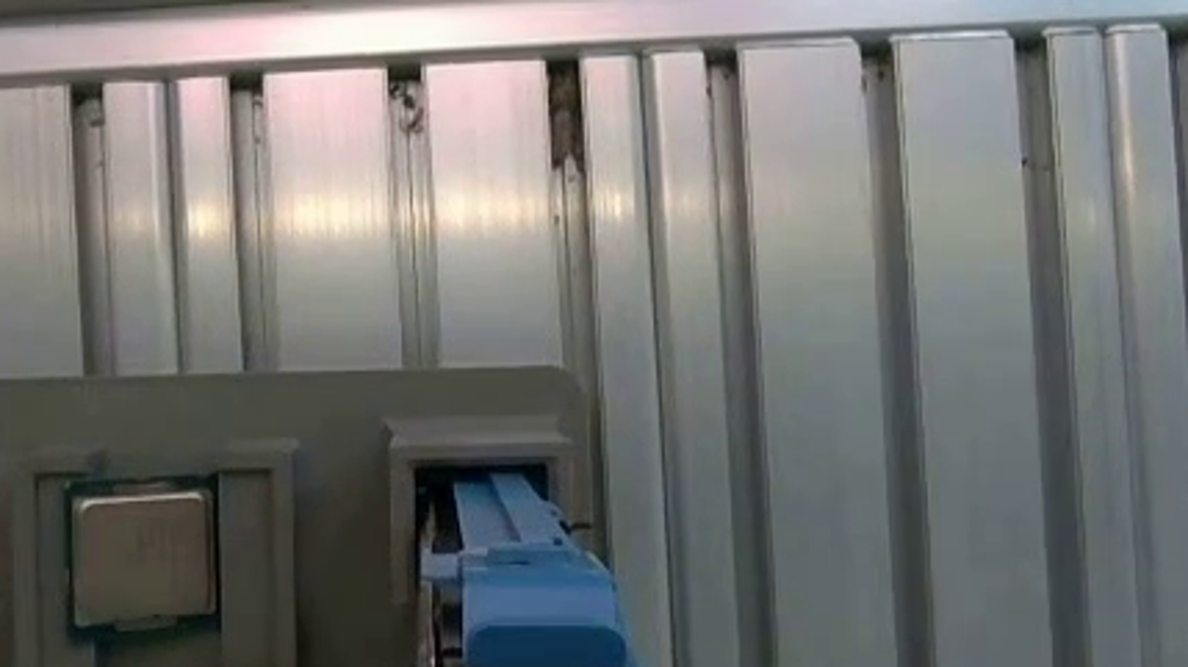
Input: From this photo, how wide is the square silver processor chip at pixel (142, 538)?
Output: That'd be about 3.1 cm.
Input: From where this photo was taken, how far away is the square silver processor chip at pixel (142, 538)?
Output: Looks like 25.5 cm.
